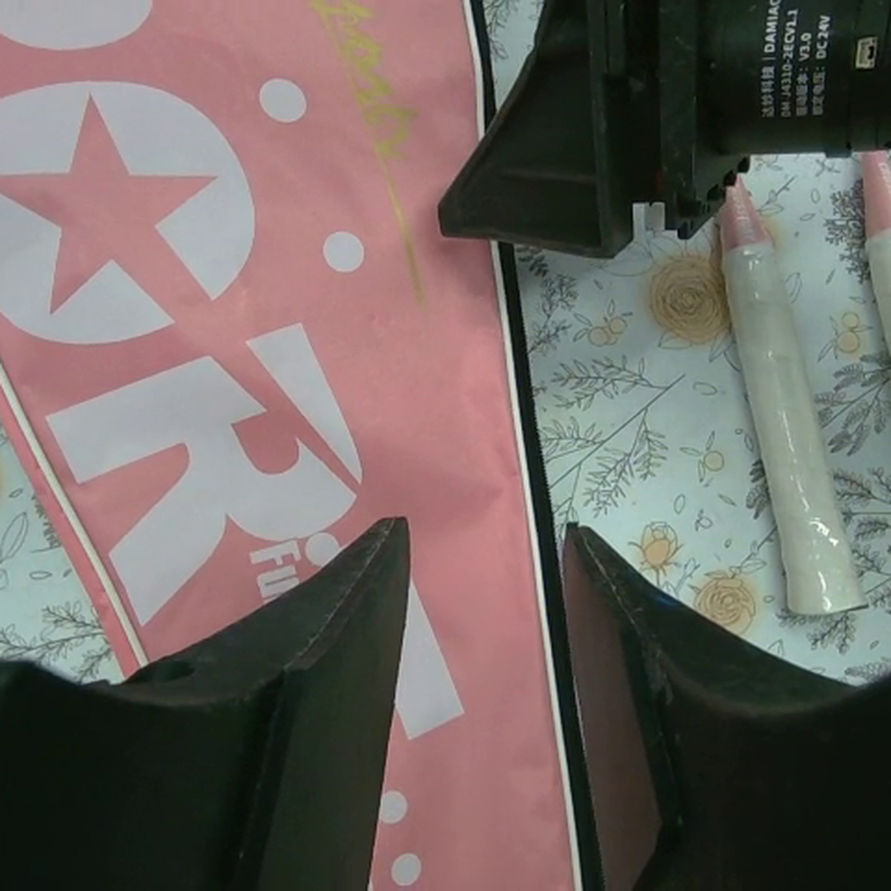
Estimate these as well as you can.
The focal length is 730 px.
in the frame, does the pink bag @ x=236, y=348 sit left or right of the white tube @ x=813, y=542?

Left.

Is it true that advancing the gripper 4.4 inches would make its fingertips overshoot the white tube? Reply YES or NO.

YES.

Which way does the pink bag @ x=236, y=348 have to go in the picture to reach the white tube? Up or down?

Down.

